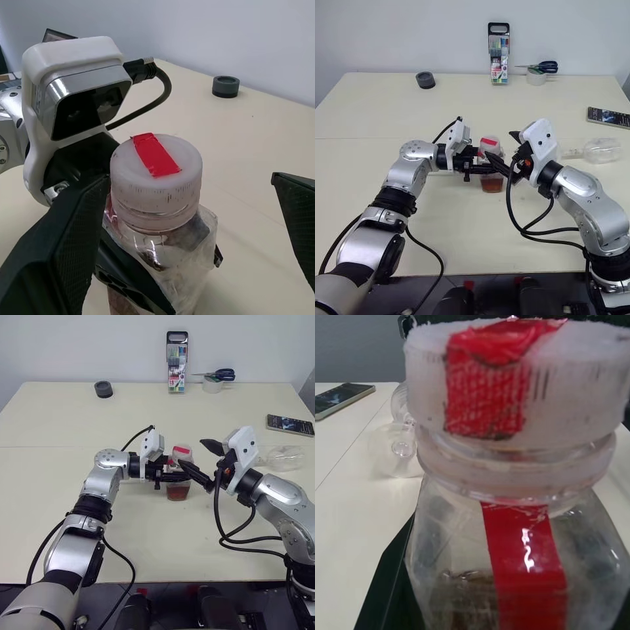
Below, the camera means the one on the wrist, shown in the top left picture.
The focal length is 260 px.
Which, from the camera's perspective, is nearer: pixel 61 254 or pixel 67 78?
pixel 61 254

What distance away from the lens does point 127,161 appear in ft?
0.370

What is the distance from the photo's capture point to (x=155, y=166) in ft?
0.357

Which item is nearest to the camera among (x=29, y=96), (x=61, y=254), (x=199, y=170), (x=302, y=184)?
(x=61, y=254)

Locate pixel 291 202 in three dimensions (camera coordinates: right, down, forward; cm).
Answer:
(4.7, 1.6, 8.9)

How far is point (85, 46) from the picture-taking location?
0.402 ft

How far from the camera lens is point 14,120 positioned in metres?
0.190

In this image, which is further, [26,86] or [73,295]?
[26,86]

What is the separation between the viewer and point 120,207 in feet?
0.371

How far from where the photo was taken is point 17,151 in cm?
20.6

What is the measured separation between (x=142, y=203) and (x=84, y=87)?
0.189 feet

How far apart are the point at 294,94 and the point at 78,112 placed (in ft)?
2.085

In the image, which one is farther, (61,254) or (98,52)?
(98,52)

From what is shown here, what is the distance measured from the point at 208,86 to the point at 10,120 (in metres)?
0.583

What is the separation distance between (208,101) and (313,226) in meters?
0.559

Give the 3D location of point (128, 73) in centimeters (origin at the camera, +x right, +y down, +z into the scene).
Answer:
(-1.6, -4.5, 14.1)

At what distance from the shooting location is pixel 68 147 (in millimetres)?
170

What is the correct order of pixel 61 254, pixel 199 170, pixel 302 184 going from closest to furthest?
pixel 61 254 < pixel 302 184 < pixel 199 170

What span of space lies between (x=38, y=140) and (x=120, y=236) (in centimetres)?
8.1

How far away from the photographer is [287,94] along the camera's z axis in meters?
0.636

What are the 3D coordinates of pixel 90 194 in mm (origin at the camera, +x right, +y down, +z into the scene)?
(-21, 12, 82)

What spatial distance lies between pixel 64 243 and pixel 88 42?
0.099 m

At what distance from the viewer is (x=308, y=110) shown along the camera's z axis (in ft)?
1.902
